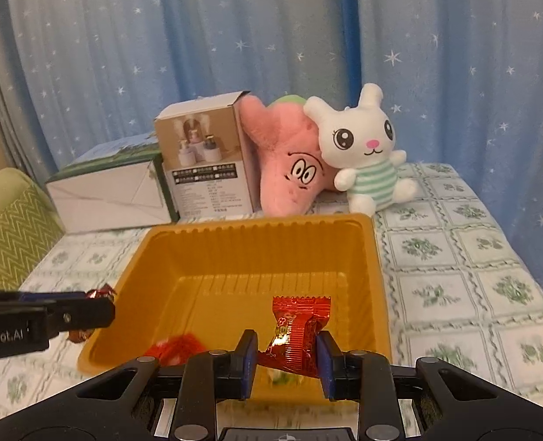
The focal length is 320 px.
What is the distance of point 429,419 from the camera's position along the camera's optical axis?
61 millimetres

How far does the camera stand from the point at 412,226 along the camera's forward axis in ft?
1.42

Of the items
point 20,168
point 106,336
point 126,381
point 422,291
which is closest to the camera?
point 126,381

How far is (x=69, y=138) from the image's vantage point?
3.480 feet

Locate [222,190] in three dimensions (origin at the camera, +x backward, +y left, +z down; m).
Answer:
(-0.517, 0.078, -0.049)

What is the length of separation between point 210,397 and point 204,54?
81.3 centimetres

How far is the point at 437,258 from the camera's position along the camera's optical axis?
0.37 meters

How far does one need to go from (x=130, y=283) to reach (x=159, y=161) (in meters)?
0.23

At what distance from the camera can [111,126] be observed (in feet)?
3.06

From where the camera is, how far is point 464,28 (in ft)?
1.56

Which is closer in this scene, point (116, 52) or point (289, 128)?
point (289, 128)

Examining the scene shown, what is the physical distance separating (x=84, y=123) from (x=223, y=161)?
815 millimetres

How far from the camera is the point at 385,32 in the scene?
1.647 ft

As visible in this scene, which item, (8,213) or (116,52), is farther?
(8,213)

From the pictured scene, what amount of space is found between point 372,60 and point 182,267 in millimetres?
486

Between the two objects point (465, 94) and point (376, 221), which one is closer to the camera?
point (376, 221)

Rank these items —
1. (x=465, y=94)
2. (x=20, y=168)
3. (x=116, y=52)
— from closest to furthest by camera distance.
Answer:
1. (x=465, y=94)
2. (x=116, y=52)
3. (x=20, y=168)

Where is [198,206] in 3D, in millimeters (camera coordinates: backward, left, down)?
(-541, 122, -24)

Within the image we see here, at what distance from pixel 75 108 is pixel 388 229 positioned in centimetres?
109.0

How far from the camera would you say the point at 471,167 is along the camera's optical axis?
624mm

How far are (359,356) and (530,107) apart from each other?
706mm

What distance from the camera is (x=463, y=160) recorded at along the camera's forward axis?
621mm

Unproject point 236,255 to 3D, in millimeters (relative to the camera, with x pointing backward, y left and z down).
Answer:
(-385, 41, 41)
